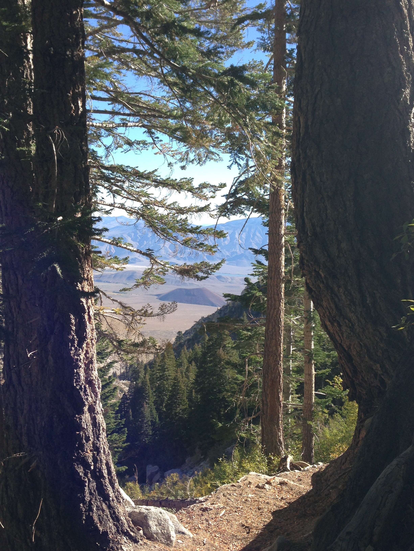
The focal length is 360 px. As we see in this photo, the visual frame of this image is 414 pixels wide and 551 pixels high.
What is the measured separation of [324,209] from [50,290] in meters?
2.19

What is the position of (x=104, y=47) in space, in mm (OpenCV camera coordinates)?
(-1531, -3423, 5422)

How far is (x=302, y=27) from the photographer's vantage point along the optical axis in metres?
2.29

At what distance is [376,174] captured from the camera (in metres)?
2.08

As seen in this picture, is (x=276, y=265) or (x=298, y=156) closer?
(x=298, y=156)

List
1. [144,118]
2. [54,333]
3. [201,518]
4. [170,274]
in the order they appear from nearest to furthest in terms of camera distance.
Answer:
1. [54,333]
2. [201,518]
3. [144,118]
4. [170,274]

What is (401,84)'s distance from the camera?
2.09 metres

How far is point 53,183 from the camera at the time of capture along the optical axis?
3.15 meters

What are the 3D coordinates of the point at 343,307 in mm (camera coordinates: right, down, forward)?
(820, 194, 2180)

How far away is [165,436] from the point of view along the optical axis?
108 feet

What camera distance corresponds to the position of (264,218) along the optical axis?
10.8 meters

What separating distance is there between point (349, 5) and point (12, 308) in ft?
10.9

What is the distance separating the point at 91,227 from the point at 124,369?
210 inches

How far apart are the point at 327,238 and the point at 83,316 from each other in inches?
86.1

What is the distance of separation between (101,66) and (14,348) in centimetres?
401

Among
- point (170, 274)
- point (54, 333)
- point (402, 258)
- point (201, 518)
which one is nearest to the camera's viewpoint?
point (402, 258)

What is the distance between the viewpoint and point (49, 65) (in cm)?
321

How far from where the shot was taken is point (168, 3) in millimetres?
3990

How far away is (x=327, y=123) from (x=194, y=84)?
2307 millimetres

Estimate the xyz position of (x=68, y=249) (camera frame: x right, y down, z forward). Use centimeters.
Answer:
(-119, -23, 312)

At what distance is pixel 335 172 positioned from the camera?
214cm

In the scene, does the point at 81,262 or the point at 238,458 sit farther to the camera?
the point at 238,458

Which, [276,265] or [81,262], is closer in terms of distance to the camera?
[81,262]
